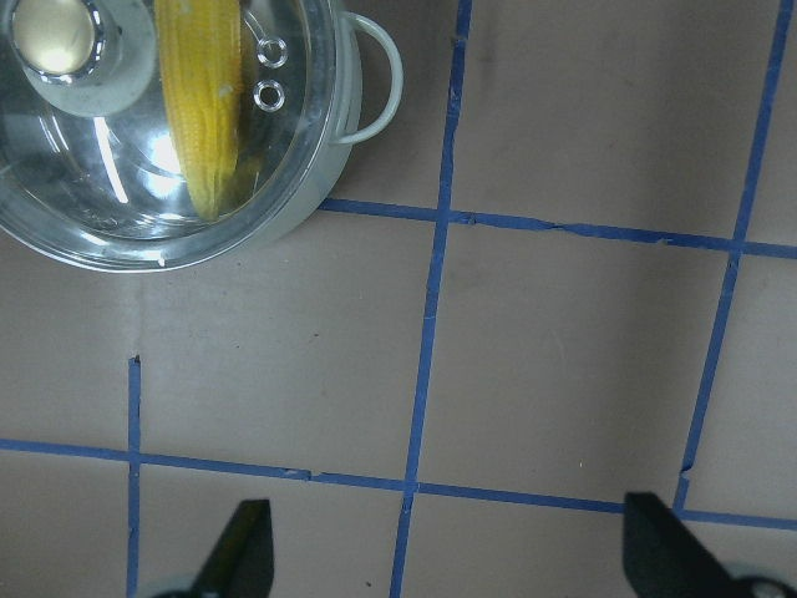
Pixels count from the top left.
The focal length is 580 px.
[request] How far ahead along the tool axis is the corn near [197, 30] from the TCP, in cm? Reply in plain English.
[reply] Only counting the approach direction, the corn near [197, 30] is forward of the fingertip plane by 18.3 centimetres.
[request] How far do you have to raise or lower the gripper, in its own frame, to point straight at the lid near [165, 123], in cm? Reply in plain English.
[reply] For the arm to point straight at the lid near [165, 123], its up/down shift in gripper coordinates is 13.9 centimetres up.
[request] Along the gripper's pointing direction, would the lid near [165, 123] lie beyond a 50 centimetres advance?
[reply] no
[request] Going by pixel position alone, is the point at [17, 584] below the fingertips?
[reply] Yes.
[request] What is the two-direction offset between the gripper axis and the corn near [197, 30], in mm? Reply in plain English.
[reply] The sideways and vertical offset from the gripper's axis to the corn near [197, 30] is 126 millimetres left and 188 millimetres up.
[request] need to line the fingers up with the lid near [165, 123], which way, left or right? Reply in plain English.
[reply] With the gripper as reference, the lid near [165, 123] sits to the left.
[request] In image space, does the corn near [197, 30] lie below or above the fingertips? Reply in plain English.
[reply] The corn near [197, 30] appears above the fingertips in the image.
